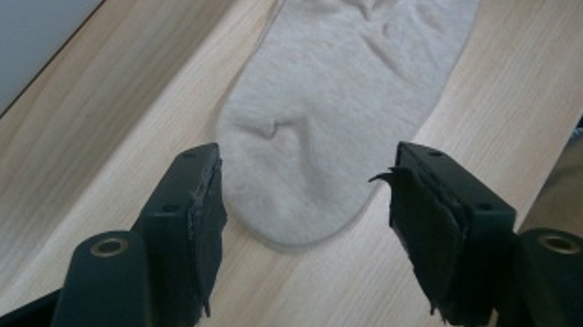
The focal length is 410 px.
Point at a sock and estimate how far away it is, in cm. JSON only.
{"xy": [335, 93], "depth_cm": 19.2}
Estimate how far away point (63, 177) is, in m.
0.168
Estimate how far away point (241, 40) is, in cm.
18.7
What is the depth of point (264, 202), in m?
0.181
